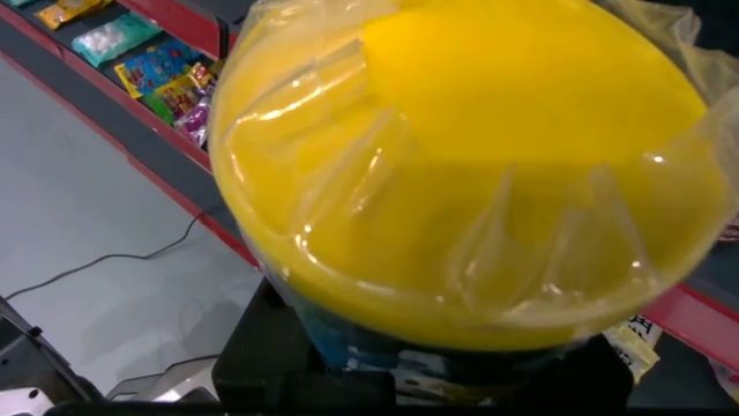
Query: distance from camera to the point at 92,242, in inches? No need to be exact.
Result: It's 52 inches away.
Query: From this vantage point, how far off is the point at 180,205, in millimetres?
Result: It's roughly 1291 millimetres from the lens.
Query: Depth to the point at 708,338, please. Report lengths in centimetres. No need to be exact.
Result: It's 28 centimetres away.
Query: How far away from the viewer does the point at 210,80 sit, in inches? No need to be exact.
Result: Its depth is about 37 inches.
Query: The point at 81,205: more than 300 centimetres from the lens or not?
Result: Nope
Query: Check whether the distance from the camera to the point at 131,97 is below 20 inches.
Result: Nope
